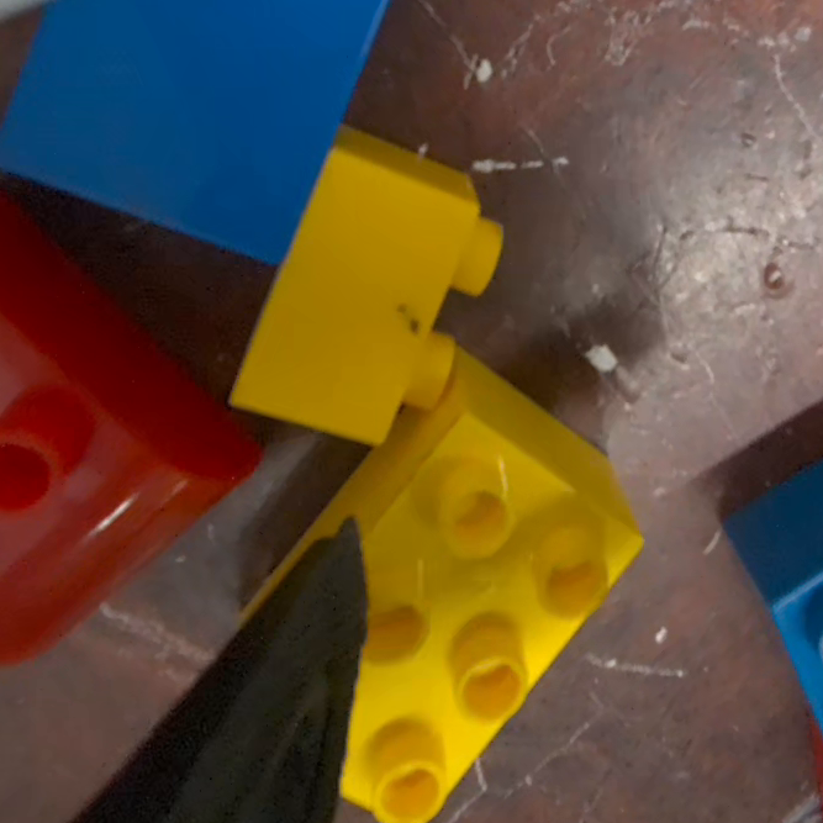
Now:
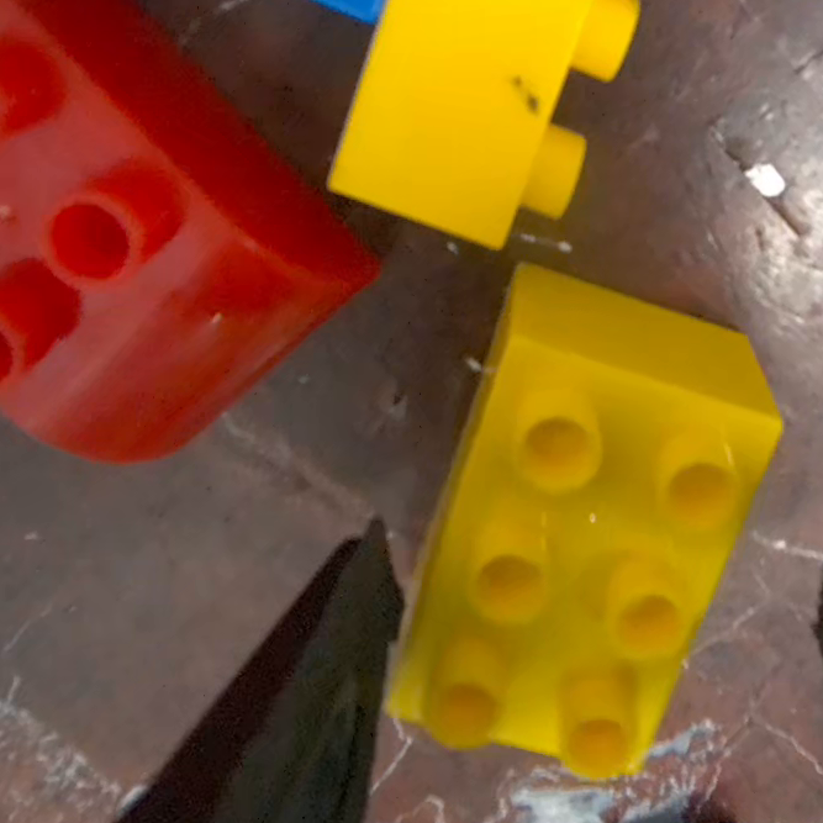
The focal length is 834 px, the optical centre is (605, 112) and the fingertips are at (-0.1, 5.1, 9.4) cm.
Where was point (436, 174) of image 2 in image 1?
[328, 387]
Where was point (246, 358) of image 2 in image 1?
[133, 554]
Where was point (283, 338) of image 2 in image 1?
[167, 533]
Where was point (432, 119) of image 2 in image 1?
[326, 342]
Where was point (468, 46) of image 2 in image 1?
[361, 281]
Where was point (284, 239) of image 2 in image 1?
[179, 449]
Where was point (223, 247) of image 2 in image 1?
[125, 460]
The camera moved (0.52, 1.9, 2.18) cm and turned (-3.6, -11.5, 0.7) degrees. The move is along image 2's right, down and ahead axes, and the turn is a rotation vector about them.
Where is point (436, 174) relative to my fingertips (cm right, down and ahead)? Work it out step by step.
In image 1: (328, 387)
Lens distortion: small, but non-square pixels can throw off triangulation
Depth ≈ 8.7 cm
Right of the camera = (x − centre x) × depth ÷ focal length = (436 − 605) × 8.7 ÷ 834 = -1.8 cm
Down from the camera = (y − centre y) × depth ÷ focal length = (174 − 112) × 8.7 ÷ 834 = 0.6 cm
Offset = (right, down, depth) − fingertips = (-1.8, 0.6, 8.7) − (-0.1, 5.1, 9.4) = (-1.7, -4.5, -0.7) cm
Between the fingers? no
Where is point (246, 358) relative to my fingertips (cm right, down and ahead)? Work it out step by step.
In image 1: (133, 554)
Lens distortion: small
Without the rotation = (133, 554) rotated by (3.6, 11.5, -0.7) degrees = (348, 460)
Shift in x = 348 − 246 = 102 px
Pixels from centre = 348 − 605 = -257 px
Depth = (focal length × move right − pixels from centre × move ahead) ÷ shift = (834 × 0.52 − (-257) × 2.18) ÷ 102 = (433.68 − (-560.26)) ÷ 102 = 993.94 ÷ 102 = 9.7 cm
Right of the camera ≈ -4.2 cm
Down from the camera ≈ 2.7 cm
Offset = (right, down, depth) − fingertips = (-4.2, 2.7, 9.7) − (-0.1, 5.1, 9.4) = (-4.1, -2.4, 0.3) cm
Between the fingers? no
